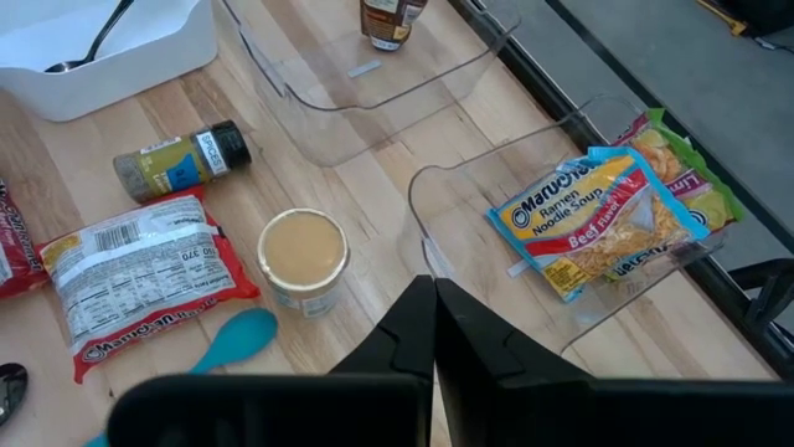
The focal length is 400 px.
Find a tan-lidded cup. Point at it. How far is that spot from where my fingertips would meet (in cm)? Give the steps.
Where the fingertips would meet: pixel (436, 293), depth ≈ 10.9 cm
Tan-lidded cup: pixel (310, 297), depth ≈ 27.3 cm
Forward = object depth - fingertip depth = 27.3 - 10.9 = 16.4 cm
Right of the fingertips ≈ -6.9 cm
Down from the fingertips ≈ 3.1 cm
Total distance = sqrt(forward^2 + right^2 + down^2) = sqrt(16.4^2 + (-6.9)^2 + 3.1^2) = 18.1 cm
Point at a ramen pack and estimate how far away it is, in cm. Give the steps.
Position in the image: (599, 211)
Edge pixels: (531, 265), (660, 183)
Apparent size = sqrt((660 - 531)^2 + (265 - 183)^2) = 153 px
Actual size ≈ 13.0 cm
Depth = focal length * actual size / apparent size = 400 * 13.0 / 153 = 34.0 cm
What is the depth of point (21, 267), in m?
0.308
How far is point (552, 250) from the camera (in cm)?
37.2
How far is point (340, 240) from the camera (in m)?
0.273
